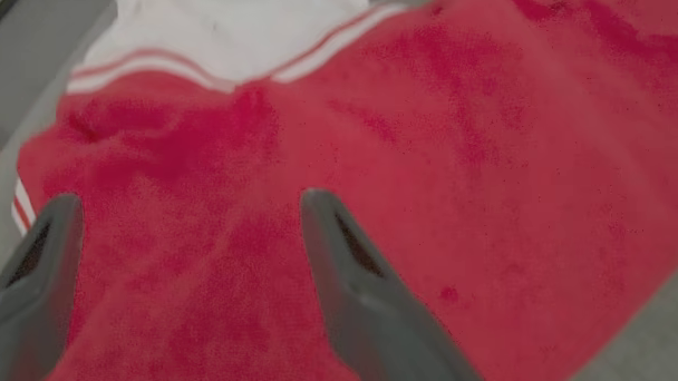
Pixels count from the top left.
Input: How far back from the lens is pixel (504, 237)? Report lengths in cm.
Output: Around 17.9 centimetres.
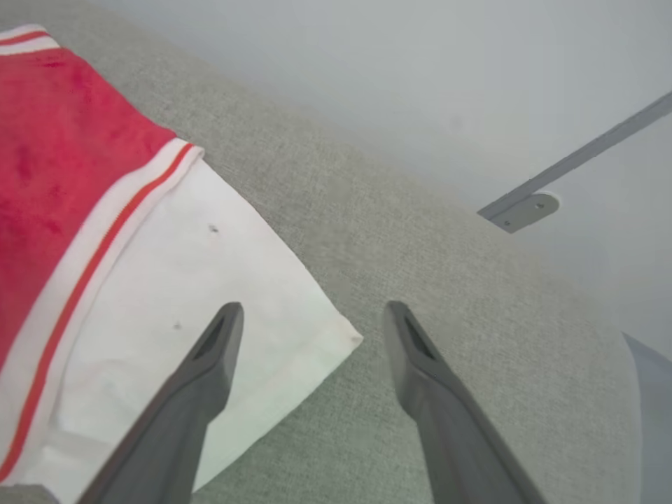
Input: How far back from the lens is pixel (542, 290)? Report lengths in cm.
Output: Around 24.0 centimetres.
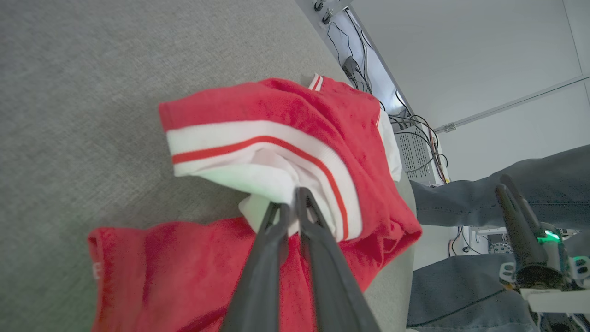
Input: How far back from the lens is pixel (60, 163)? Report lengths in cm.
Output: Around 9.0 centimetres.
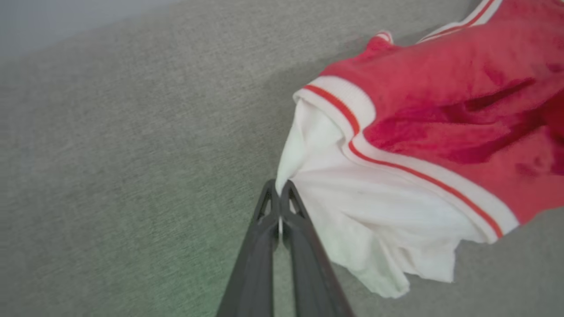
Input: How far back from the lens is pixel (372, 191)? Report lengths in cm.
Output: Around 12.2 centimetres.
